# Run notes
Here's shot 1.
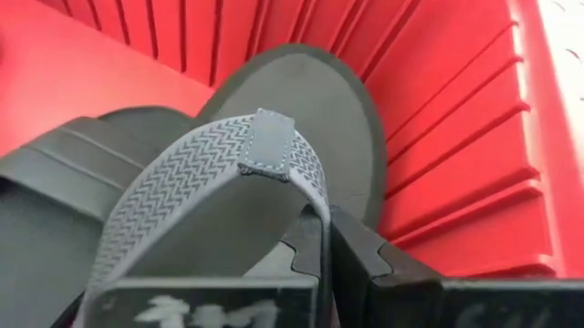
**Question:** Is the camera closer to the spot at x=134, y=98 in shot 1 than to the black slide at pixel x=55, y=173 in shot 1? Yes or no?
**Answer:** no

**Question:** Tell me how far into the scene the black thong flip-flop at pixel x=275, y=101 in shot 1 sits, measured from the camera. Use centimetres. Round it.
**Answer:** The black thong flip-flop at pixel x=275, y=101 in shot 1 is at a depth of 17 cm.

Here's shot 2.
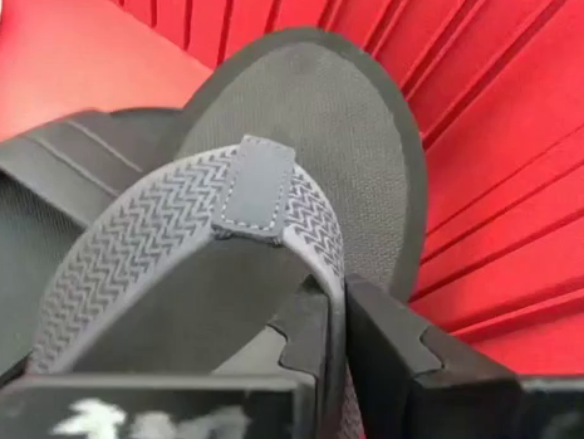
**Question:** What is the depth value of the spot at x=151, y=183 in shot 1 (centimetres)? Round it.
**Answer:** From the lens, the spot at x=151, y=183 in shot 1 is about 10 cm away.

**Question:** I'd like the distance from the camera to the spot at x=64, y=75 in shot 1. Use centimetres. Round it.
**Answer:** The depth of the spot at x=64, y=75 in shot 1 is 27 cm.

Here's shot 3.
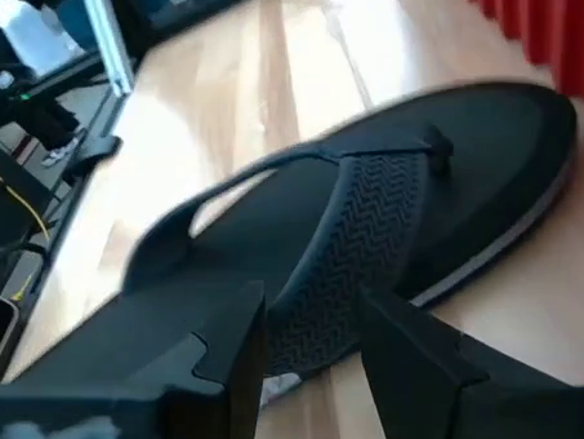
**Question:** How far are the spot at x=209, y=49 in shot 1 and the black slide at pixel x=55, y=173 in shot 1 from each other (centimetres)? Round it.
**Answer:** distance from the spot at x=209, y=49 in shot 1 to the black slide at pixel x=55, y=173 in shot 1 is roughly 15 cm

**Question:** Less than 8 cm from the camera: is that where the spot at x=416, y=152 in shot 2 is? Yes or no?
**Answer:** no

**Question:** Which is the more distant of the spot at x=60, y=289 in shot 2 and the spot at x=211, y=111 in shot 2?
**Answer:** Of the two, the spot at x=60, y=289 in shot 2 and the spot at x=211, y=111 in shot 2, the farther is the spot at x=211, y=111 in shot 2.

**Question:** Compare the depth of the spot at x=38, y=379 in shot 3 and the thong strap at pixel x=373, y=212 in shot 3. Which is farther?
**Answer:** Out of the spot at x=38, y=379 in shot 3 and the thong strap at pixel x=373, y=212 in shot 3, the one further from the camera is the spot at x=38, y=379 in shot 3.

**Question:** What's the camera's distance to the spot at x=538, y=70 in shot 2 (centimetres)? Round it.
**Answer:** The z-distance from the camera to the spot at x=538, y=70 in shot 2 is 18 cm.

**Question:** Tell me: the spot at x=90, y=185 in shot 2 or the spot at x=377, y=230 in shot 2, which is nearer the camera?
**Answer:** Out of the spot at x=90, y=185 in shot 2 and the spot at x=377, y=230 in shot 2, closest to the camera is the spot at x=377, y=230 in shot 2.

